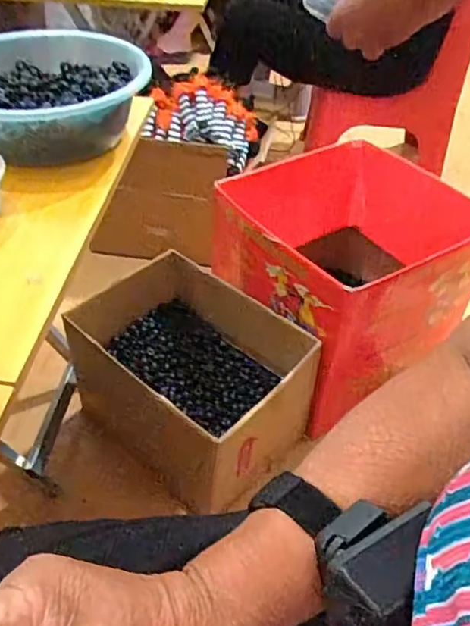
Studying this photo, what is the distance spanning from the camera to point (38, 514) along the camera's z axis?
0.88m

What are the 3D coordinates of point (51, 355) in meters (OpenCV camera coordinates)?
(-0.366, 0.084, 1.101)

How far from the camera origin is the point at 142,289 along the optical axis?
100.8 centimetres

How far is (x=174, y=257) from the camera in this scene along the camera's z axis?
40.63 inches

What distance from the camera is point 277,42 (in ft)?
7.70

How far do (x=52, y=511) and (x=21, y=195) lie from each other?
1.691 ft

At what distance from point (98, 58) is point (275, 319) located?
468 mm

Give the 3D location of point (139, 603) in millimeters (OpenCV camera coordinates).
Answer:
(-39, 119, 217)

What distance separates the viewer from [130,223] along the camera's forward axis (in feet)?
4.34

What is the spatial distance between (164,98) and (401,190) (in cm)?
53.1

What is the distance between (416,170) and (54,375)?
2.620ft

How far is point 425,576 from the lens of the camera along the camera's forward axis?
210 mm

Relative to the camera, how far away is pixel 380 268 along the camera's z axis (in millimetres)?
1259

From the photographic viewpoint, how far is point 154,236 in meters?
1.35

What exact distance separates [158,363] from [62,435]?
208mm

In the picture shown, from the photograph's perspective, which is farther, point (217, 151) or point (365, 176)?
point (217, 151)

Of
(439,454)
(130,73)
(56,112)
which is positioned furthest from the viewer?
(130,73)

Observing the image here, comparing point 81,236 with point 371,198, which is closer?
point 81,236

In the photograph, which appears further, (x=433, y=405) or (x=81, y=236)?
(x=81, y=236)

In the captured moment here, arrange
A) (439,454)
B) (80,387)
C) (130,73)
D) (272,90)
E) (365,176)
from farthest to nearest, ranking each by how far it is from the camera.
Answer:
(272,90) → (365,176) → (80,387) → (130,73) → (439,454)

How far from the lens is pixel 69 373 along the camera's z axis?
1013 mm

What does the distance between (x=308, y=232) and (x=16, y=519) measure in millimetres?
794

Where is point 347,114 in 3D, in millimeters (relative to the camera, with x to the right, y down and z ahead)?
(313, -553, 1649)
